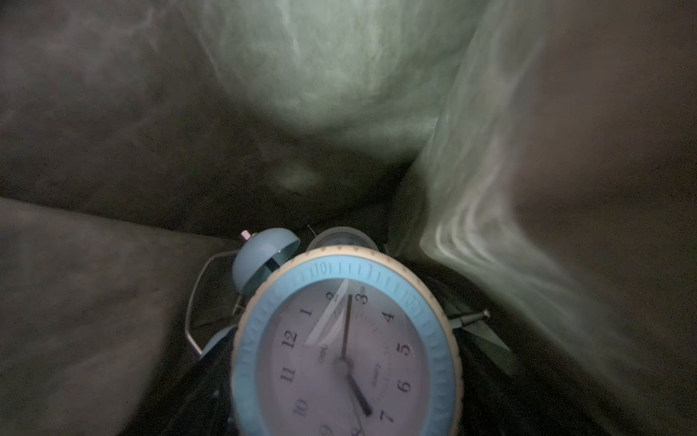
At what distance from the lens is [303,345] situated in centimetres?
8.7

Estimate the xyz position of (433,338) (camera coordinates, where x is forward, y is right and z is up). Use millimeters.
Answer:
(81, 29, -38)

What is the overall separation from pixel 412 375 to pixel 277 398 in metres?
0.047

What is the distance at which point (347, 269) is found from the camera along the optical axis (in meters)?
0.085

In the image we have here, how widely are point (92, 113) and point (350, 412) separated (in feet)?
0.404

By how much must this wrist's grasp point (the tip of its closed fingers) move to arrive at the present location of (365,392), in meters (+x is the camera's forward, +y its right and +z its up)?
(-0.011, 0.007, -0.006)

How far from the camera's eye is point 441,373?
78 millimetres

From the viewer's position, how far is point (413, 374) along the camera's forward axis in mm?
83

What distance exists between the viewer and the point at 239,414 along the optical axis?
0.078m

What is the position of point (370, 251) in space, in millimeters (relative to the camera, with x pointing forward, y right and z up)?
(85, 9, -12)

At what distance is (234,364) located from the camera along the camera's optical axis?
0.083 meters

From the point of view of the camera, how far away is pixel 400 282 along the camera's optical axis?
0.083 meters

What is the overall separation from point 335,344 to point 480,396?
47mm

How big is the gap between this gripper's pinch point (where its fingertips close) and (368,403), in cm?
1.7

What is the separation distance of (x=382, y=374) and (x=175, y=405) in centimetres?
6.1

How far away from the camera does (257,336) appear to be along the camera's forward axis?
0.084 meters

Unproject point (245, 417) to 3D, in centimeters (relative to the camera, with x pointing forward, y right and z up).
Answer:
(7.8, -3.2, -6.1)

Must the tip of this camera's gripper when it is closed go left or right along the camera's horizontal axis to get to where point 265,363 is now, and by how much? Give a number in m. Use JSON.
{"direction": "left", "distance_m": 0.028}

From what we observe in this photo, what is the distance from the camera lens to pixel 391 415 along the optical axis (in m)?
0.081

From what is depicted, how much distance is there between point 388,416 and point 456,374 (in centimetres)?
2.6
